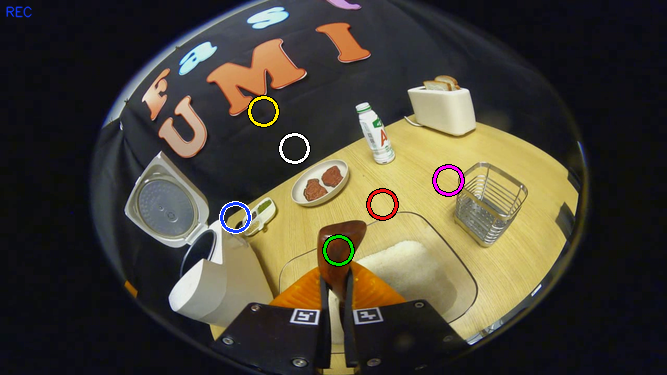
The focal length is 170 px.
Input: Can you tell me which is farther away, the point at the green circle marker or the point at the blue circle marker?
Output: the point at the blue circle marker
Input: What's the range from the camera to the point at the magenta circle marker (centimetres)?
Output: about 30.3 cm
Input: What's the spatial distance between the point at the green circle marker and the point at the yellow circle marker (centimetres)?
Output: about 66.1 cm
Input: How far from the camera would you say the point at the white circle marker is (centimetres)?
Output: about 67.1 cm
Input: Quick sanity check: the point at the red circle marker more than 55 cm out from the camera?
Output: nope
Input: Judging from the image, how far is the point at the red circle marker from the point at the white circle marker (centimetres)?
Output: about 48.1 cm
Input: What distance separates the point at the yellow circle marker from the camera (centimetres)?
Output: about 54.3 cm
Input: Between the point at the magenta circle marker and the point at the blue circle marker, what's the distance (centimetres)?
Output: about 83.1 cm
